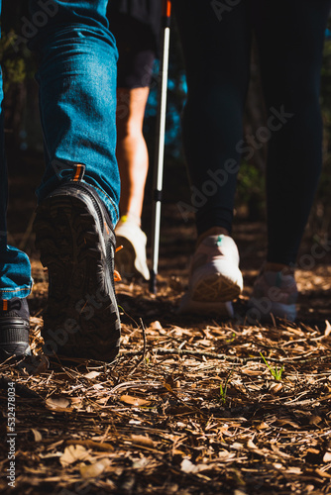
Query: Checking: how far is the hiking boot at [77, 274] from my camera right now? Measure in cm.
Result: Roughly 103.6 centimetres.
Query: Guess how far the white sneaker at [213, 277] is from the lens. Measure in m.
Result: Roughly 1.296 metres.
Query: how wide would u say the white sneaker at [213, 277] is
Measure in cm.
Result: Roughly 10.2 centimetres.
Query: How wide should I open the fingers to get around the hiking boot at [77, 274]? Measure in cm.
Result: Roughly 9.2 centimetres.
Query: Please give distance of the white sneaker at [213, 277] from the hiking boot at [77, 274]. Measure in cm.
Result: Roughly 33.8 centimetres.
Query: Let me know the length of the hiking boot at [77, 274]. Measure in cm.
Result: Roughly 25.7 centimetres.
